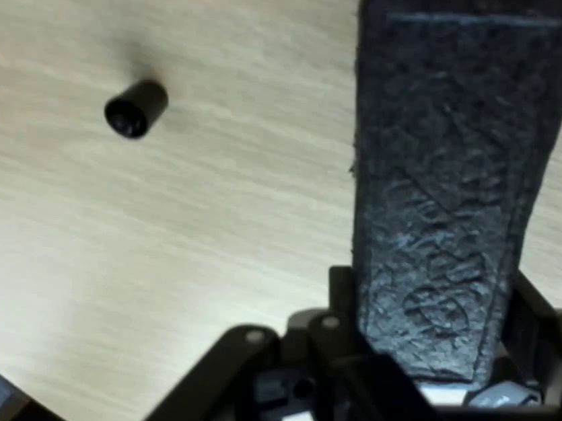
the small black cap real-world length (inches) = 1.1
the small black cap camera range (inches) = 7.5
